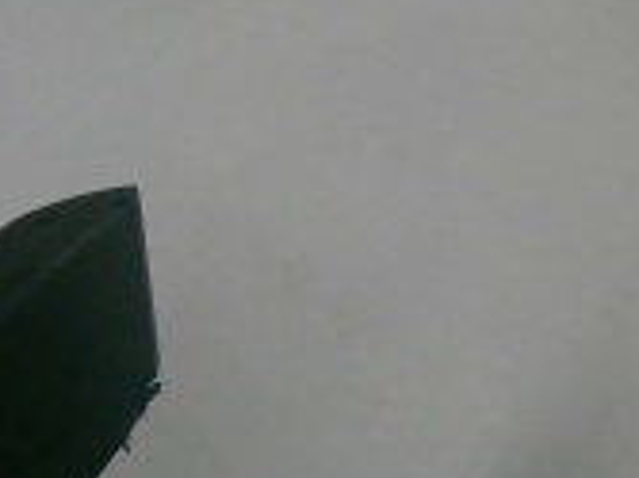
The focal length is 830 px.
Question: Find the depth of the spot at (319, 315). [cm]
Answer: Maybe 19.2 centimetres.

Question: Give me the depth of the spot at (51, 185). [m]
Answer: 0.209 metres or so.

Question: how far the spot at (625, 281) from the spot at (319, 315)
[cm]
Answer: roughly 7.9 centimetres

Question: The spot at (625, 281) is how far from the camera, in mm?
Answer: I'd say 206 millimetres.

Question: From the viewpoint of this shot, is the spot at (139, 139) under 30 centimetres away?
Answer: Yes

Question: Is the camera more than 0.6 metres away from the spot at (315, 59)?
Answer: No

